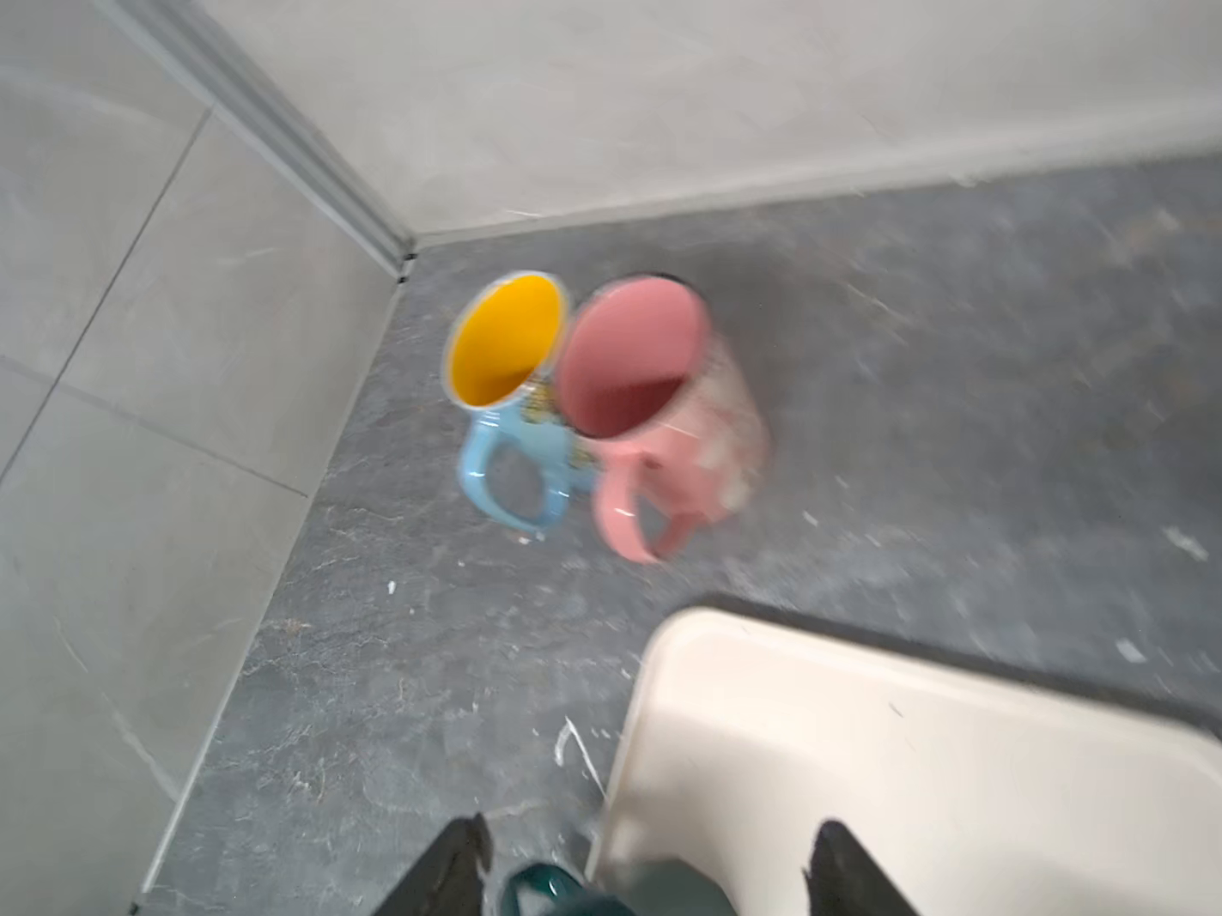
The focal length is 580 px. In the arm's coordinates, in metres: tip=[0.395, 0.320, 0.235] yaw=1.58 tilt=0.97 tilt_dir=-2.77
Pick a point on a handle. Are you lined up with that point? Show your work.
Handle: at (488, 438)
Spot straight below the gripper: (858, 805)
Error right in the picture ≈ -0.158 m
Error up in the picture ≈ 0.178 m
Picture right, in the arm's axes = (cos(yaw), sin(yaw)) = (cos(1.58), sin(1.58)) = (-0.009, 1.000)
Picture up, in the arm's axes = (-sin(yaw), cos(yaw)) = (-1.000, -0.009)
Move = error right * picture right + error up * picture up = -0.158 * (-0.009, 1.000) + 0.178 * (-1.000, -0.009) = (-0.177, -0.160) m
Target = tip + move = (0.395, 0.320) + (-0.177, -0.160) = (0.218, 0.160) m
Distance to move = sqrt((-0.177)^2 + (-0.160)^2) = 0.239 m
Lined up (within 0.02 m)? 0.239 >= 0.02, so no
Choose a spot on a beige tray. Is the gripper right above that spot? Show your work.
Beige tray: at (1077, 834)
Spot straight below the gripper: (858, 805)
Error right in the picture ≈ 0.087 m
Error up in the picture ≈ -0.011 m
Picture right, in the arm's axes = (cos(yaw), sin(yaw)) = (cos(1.58), sin(1.58)) = (-0.009, 1.000)
Picture up, in the arm's axes = (-sin(yaw), cos(yaw)) = (-1.000, -0.009)
Move = error right * picture right + error up * picture up = 0.087 * (-0.009, 1.000) + (-0.011) * (-1.000, -0.009) = (0.010, 0.087) m
Target = tip + move = (0.395, 0.320) + (0.010, 0.087) = (0.405, 0.407) m
Distance to move = sqrt(0.010^2 + 0.087^2) = 0.088 m
Lined up (within 0.02 m)? 0.088 >= 0.02, so no
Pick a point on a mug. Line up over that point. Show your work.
Mug: at (499, 348)
Spot straight below the gripper: (858, 805)
Error right in the picture ≈ -0.166 m
Error up in the picture ≈ 0.247 m
Picture right, in the arm's axes = (cos(yaw), sin(yaw)) = (cos(1.58), sin(1.58)) = (-0.009, 1.000)
Picture up, in the arm's axes = (-sin(yaw), cos(yaw)) = (-1.000, -0.009)
Move = error right * picture right + error up * picture up = -0.166 * (-0.009, 1.000) + 0.247 * (-1.000, -0.009) = (-0.246, -0.168) m
Target = tip + move = (0.395, 0.320) + (-0.246, -0.168) = (0.149, 0.152) m
Distance to move = sqrt((-0.246)^2 + (-0.168)^2) = 0.298 m
Lined up to begin with (within 0.02 m)? 0.298 >= 0.02, so no
